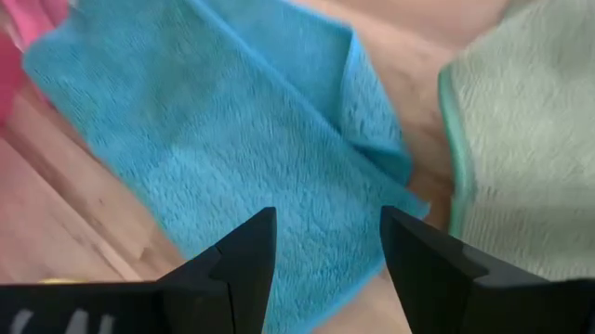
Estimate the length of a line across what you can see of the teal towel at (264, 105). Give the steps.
Actual size ≈ 17.6 cm
Endpoints: (149, 207), (350, 30)
Apparent size = sqrt((350 - 149)^2 + (207 - 30)^2) = 268 px
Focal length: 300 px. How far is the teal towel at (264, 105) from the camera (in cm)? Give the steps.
Depth = focal length * actual size / apparent size = 300 * 17.6 / 268 = 19.7 cm
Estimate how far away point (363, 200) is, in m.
0.164
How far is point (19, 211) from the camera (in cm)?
26.8
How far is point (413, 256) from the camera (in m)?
0.080
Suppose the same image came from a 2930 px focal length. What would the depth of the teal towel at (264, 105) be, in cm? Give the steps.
Depth = focal length * actual size / apparent size = 2930 * 17.6 / 268 = 192.4 cm
